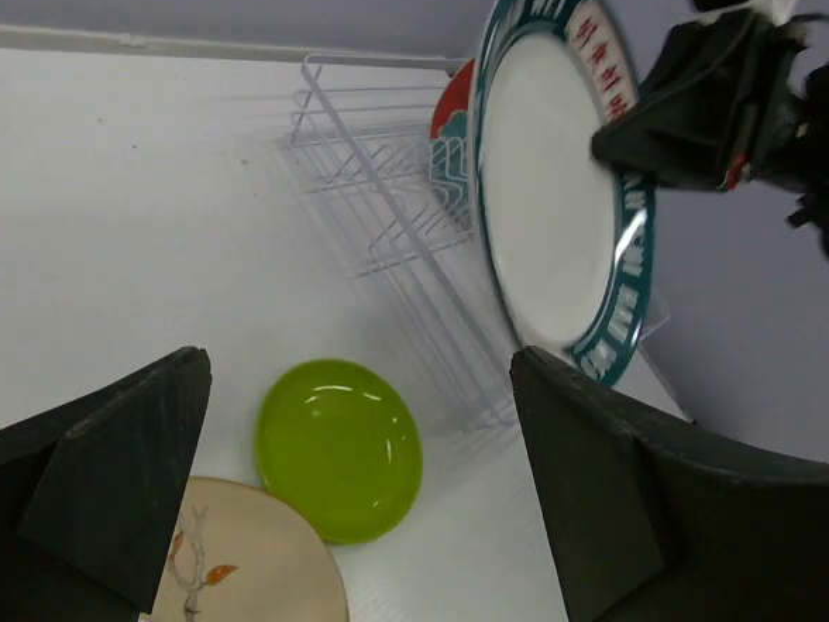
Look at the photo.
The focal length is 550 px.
Of the green plate near (339,446) and the teal-rimmed plate near (564,223), which do my fingertips lie closer to? Reply in plain English.

For the green plate near (339,446) versus the teal-rimmed plate near (564,223), the item nearer the tool tip is the teal-rimmed plate.

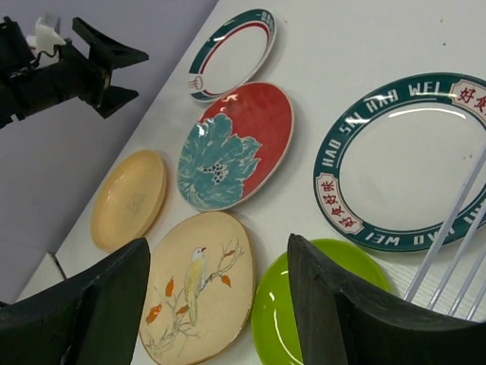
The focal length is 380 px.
Of the green plate near (272,319) and the bird plate near (201,287), which do my fingertips lie closer to? Reply in plain English.

For the green plate near (272,319) versus the bird plate near (201,287), the item nearer the tool tip is the green plate.

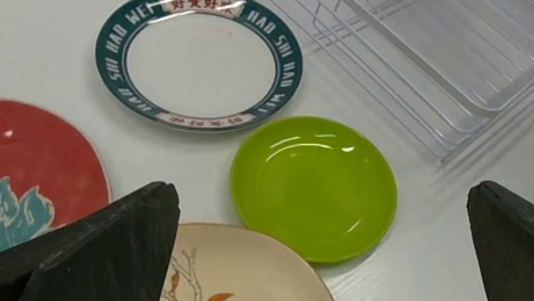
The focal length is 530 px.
Of the green plate near (315,186) and the teal-rimmed plate near (194,57), which do my fingertips lie closer to? Reply in plain English.

For the green plate near (315,186) versus the teal-rimmed plate near (194,57), the item nearer the tool tip is the green plate.

